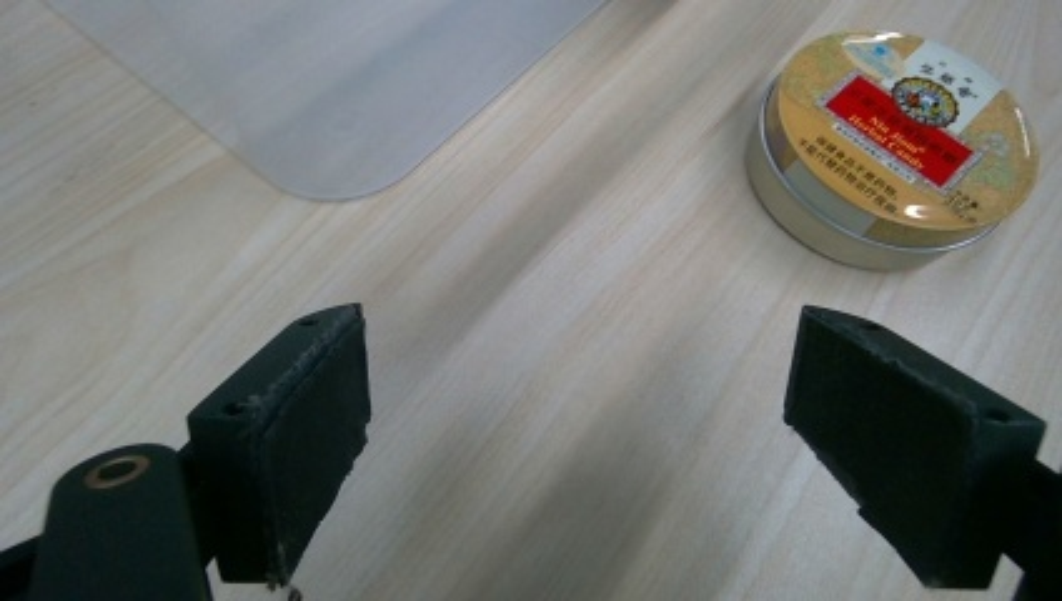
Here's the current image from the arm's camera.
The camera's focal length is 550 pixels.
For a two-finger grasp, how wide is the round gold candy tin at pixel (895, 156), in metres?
0.066
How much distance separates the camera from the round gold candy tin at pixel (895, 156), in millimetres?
142
